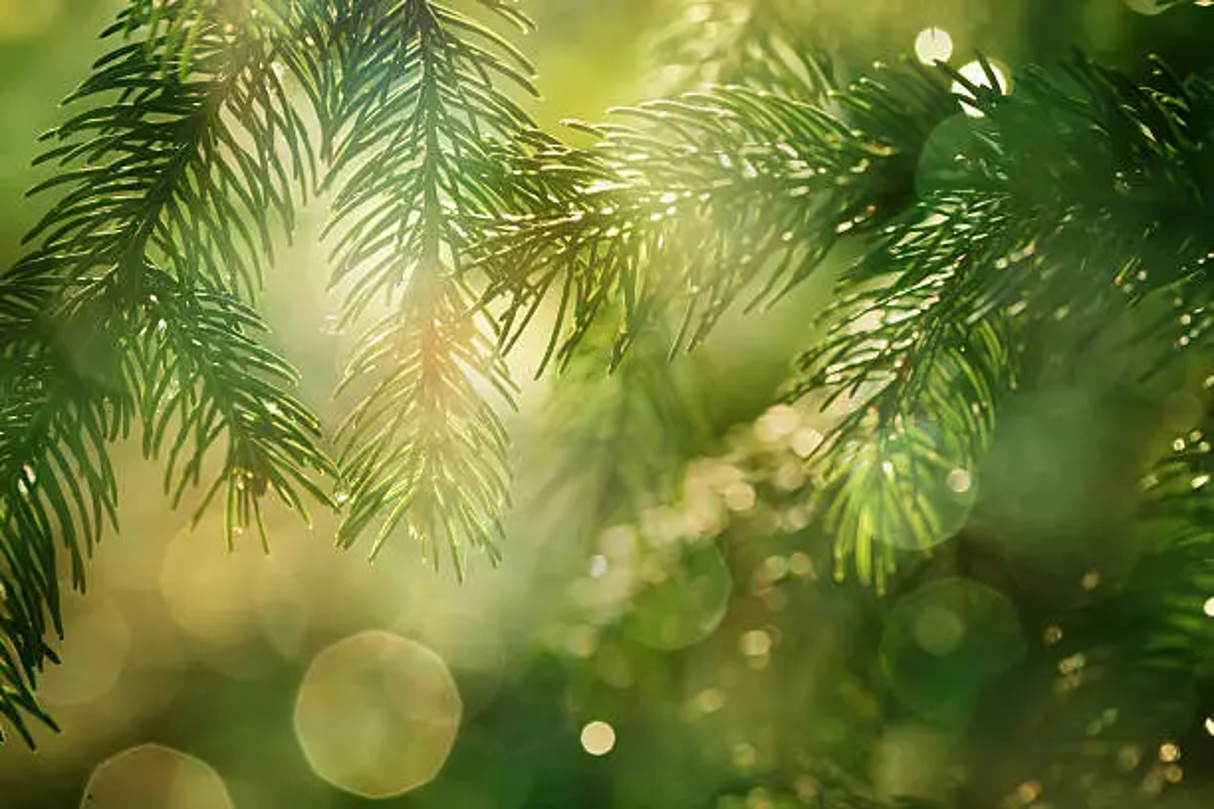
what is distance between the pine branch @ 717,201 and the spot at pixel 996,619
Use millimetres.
202 mm.
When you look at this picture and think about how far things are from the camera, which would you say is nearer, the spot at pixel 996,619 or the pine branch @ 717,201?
The pine branch @ 717,201.
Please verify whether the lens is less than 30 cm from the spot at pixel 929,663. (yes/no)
No.
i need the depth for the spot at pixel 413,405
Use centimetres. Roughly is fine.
45 cm.
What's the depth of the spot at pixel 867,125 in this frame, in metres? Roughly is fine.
0.46 m.
